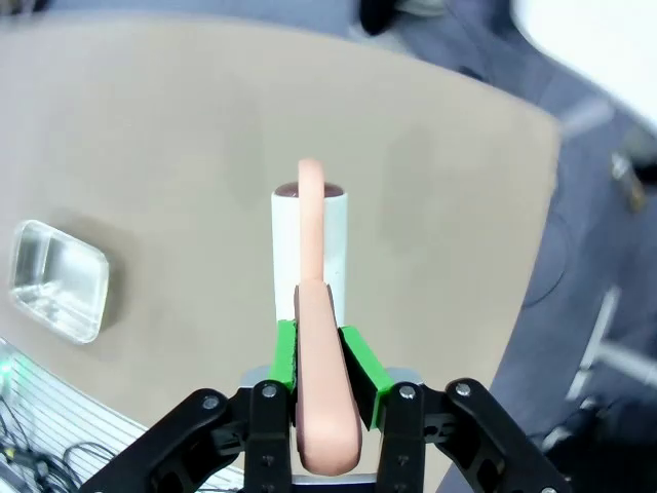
range to point (409, 174) = 44 cm
measured distance point (299, 106) to the table at (175, 134) = 17 cm
the roller at (311, 241) distance from lens = 17 cm
viewer distance to the tin at (60, 280) = 46 cm
